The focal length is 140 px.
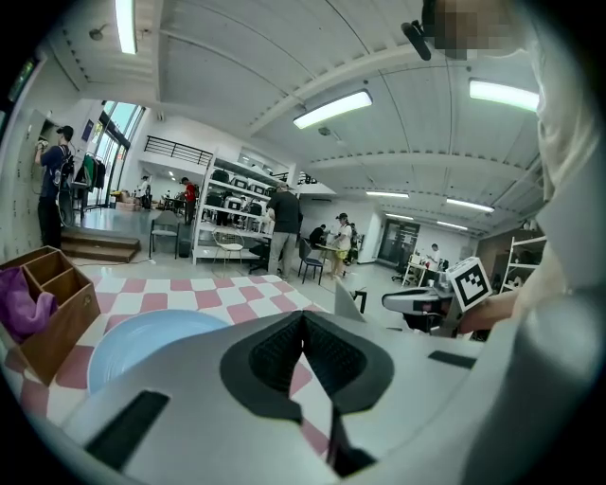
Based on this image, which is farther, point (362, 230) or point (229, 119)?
point (362, 230)

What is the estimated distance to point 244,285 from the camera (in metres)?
0.465

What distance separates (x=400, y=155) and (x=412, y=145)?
13.95 inches

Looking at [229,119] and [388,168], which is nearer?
[229,119]

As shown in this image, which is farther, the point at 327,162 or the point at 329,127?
the point at 327,162

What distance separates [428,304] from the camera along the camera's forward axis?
0.181 meters

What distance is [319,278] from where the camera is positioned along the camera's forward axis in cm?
284.1

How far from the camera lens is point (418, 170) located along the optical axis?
2487 mm

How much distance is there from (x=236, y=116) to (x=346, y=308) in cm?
356.0

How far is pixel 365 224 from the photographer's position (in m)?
5.022

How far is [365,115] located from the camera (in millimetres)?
1637

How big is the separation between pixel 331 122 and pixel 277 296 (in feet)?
9.159

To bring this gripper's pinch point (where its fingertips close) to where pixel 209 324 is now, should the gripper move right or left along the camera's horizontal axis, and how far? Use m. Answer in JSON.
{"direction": "left", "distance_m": 0.186}

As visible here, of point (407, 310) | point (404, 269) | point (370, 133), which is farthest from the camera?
point (404, 269)

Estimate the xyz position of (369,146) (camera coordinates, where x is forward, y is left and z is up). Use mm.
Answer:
(2390, -1357, 1889)

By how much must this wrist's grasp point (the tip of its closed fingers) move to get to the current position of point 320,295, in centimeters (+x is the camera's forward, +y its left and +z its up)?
(224.0, -31.3, -88.5)

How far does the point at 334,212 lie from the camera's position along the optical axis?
17.873 feet

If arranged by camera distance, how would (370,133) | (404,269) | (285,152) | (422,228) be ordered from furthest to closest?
(422,228) → (404,269) → (285,152) → (370,133)

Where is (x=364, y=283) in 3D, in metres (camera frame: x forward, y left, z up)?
(3.475, -1.627, -1.130)

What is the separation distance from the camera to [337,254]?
11.097 ft

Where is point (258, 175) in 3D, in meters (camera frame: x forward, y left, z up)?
(2.724, 0.882, 1.339)

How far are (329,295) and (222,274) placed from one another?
6.079 feet

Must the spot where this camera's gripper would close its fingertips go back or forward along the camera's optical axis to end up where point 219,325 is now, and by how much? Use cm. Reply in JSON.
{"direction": "forward", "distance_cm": 11.7}

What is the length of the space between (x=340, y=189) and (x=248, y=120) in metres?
3.699

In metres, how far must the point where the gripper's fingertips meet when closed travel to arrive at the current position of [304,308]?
0.346

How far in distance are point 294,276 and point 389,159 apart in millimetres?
3105

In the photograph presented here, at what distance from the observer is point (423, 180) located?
2.773m
